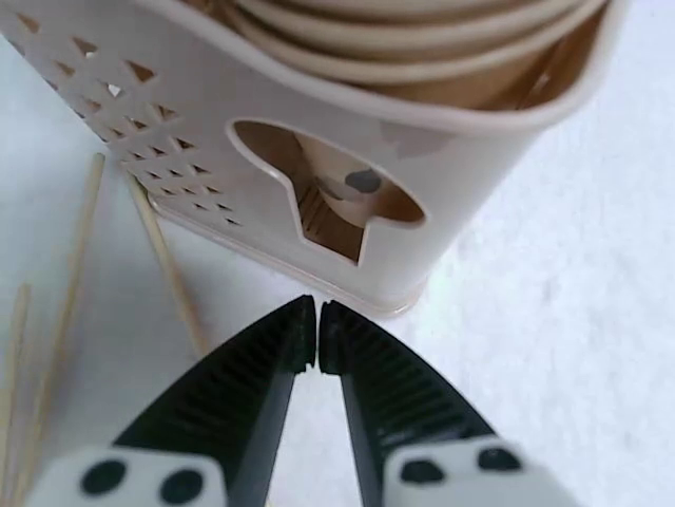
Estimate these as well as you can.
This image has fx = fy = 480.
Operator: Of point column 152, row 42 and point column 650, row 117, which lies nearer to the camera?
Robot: Going with point column 152, row 42.
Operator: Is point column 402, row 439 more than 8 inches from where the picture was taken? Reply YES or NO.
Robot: NO.
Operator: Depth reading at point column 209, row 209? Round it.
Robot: It's 8 inches away.
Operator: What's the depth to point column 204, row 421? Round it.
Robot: Depth: 3 inches.
